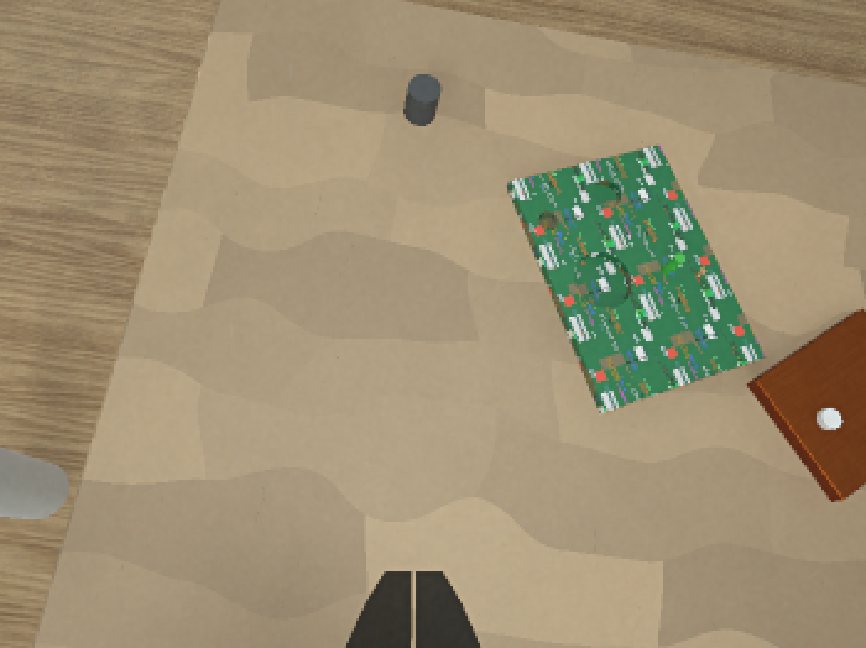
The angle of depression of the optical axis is 71°.
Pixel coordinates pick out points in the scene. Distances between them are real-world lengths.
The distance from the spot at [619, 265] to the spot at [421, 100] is 19 centimeters.
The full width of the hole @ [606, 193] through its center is 2 centimeters.
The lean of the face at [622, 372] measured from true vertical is 90°.
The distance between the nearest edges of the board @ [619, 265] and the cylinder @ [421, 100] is 8 centimeters.
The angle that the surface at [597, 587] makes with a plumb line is 90°.
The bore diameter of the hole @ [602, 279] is 4 centimeters.
